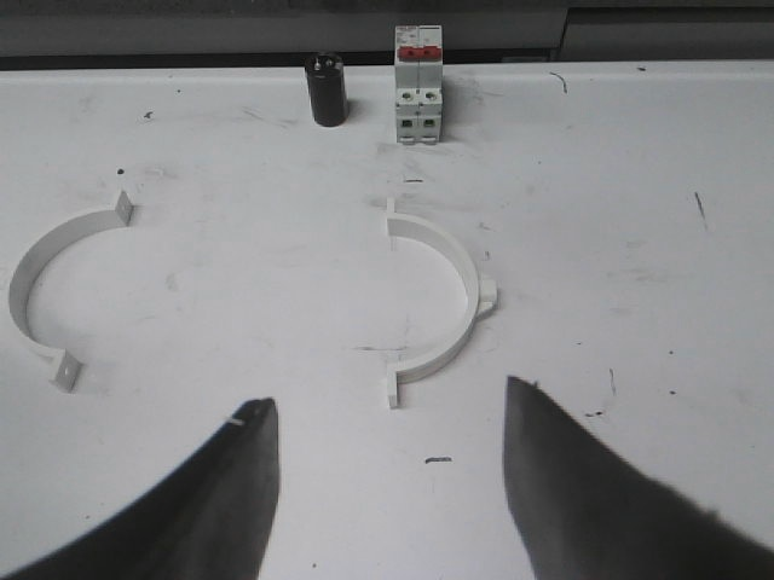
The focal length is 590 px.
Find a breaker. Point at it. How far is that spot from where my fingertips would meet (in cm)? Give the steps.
Where the fingertips would meet: at (398, 439), depth ≈ 11.7 cm
Breaker: at (417, 42), depth ≈ 44.0 cm
Forward = object depth - fingertip depth = 44.0 - 11.7 = 32.3 cm
Right of the fingertips ≈ 2.2 cm
Down from the fingertips ≈ -20.4 cm
Total distance = sqrt(forward^2 + right^2 + down^2) = sqrt(32.3^2 + 2.2^2 + (-20.4)^2) = 38.3 cm
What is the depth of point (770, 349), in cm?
37.7
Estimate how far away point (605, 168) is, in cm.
46.1
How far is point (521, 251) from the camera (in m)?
0.42
